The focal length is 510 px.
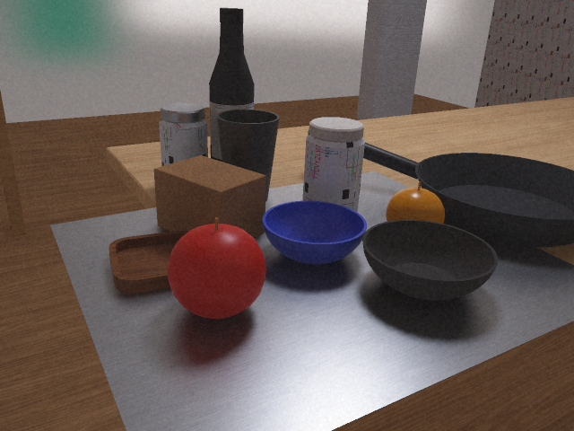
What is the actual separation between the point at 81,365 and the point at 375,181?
133.6 centimetres

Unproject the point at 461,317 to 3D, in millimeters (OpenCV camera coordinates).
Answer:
(152, 89, 447)

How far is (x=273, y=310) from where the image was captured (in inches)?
17.51

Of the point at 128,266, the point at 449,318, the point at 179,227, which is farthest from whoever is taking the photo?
the point at 179,227

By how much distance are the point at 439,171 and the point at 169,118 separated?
383mm

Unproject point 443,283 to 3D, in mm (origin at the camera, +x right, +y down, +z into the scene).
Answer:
(130, 56, 426)

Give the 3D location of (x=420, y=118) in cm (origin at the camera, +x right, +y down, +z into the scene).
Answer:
(30.4, -22.2, 116.8)

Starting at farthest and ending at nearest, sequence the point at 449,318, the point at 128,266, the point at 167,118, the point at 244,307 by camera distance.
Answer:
the point at 167,118, the point at 128,266, the point at 449,318, the point at 244,307

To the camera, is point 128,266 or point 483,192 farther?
point 483,192

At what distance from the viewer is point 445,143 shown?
977mm

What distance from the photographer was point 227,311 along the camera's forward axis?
15.92 inches

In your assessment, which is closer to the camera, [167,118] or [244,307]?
[244,307]

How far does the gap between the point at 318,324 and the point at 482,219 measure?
10.10 inches

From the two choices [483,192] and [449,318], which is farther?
[483,192]

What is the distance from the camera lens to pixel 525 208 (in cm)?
67.4

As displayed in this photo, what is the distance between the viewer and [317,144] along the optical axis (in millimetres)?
580

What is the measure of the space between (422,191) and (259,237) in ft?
0.613

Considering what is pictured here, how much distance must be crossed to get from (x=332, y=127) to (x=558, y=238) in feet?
0.919

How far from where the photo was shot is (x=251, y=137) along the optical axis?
60.9 cm

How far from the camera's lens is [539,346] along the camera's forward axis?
187.0 centimetres

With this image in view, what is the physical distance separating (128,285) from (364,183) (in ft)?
1.323

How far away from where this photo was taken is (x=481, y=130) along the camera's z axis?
1.082m

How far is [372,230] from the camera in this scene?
51.1cm
